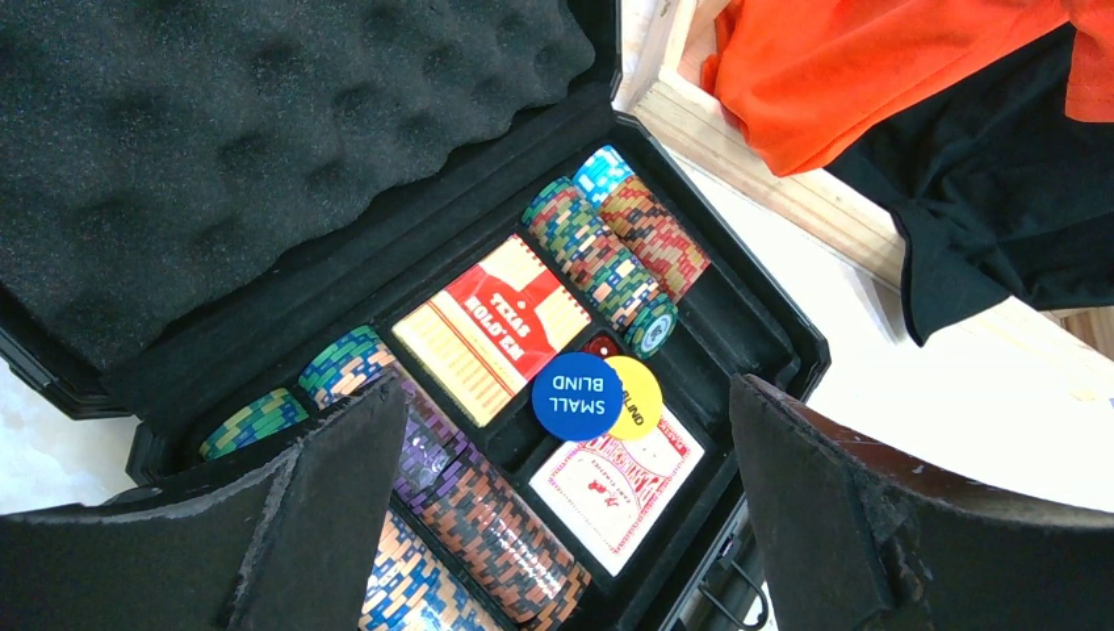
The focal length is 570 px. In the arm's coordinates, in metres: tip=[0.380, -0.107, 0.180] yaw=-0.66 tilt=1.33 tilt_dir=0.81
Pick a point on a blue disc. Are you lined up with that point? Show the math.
Blue disc: at (577, 396)
Going straight down, the gripper lands at: (462, 464)
Gap right in the image ≈ 0.062 m
Gap up in the image ≈ 0.043 m
Image right, in the arm's axes = (cos(yaw), sin(yaw)) = (cos(-0.66), sin(-0.66)) = (0.790, -0.613)
Image up, in the arm's axes = (-sin(yaw), cos(yaw)) = (0.613, 0.790)
Move = gap right · image right + gap up · image up = 0.062 · (0.790, -0.613) + 0.043 · (0.613, 0.790) = (0.075, -0.004) m
New position = tip + move = (0.380, -0.107) + (0.075, -0.004) = (0.455, -0.111) m
Distance to move = √(0.075² + (-0.004)²) = 0.075 m
Lined up (within 0.02 m)? 0.075 ≥ 0.02, so no
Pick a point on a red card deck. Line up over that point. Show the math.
Red card deck: at (493, 329)
Going straight down, the gripper lands at: (462, 464)
Gap right in the image ≈ 0.014 m
Gap up in the image ≈ 0.073 m
Image right, in the arm's axes = (cos(yaw), sin(yaw)) = (cos(-0.66), sin(-0.66)) = (0.790, -0.613)
Image up, in the arm's axes = (-sin(yaw), cos(yaw)) = (0.613, 0.790)
Move = gap right · image right + gap up · image up = 0.014 · (0.790, -0.613) + 0.073 · (0.613, 0.790) = (0.056, 0.049) m
New position = tip + move = (0.380, -0.107) + (0.056, 0.049) = (0.436, -0.058) m
Distance to move = √(0.056² + 0.049²) = 0.074 m
Lined up before moving (within 0.02 m)? 0.074 ≥ 0.02, so no
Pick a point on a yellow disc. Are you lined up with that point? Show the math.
Yellow disc: at (644, 395)
Going straight down, the gripper lands at: (462, 464)
Gap right in the image ≈ 0.105 m
Gap up in the image ≈ 0.050 m
Image right, in the arm's axes = (cos(yaw), sin(yaw)) = (cos(-0.66), sin(-0.66)) = (0.790, -0.613)
Image up, in the arm's axes = (-sin(yaw), cos(yaw)) = (0.613, 0.790)
Move = gap right · image right + gap up · image up = 0.105 · (0.790, -0.613) + 0.050 · (0.613, 0.790) = (0.114, -0.025) m
New position = tip + move = (0.380, -0.107) + (0.114, -0.025) = (0.494, -0.132) m
Distance to move = √(0.114² + (-0.025)²) = 0.117 m
Lined up (within 0.02 m)? 0.117 ≥ 0.02, so no
